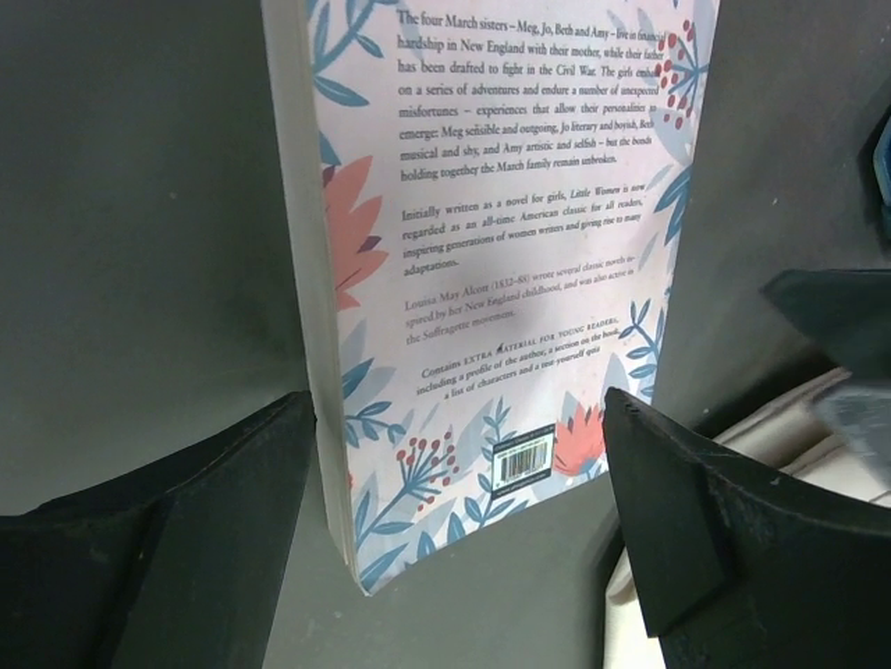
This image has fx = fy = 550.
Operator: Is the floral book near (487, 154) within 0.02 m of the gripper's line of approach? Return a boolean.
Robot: false
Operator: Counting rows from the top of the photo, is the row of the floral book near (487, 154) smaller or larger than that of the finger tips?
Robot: smaller
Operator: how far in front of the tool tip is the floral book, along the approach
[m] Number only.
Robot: 0.041
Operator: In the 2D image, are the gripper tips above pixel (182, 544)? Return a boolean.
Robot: true
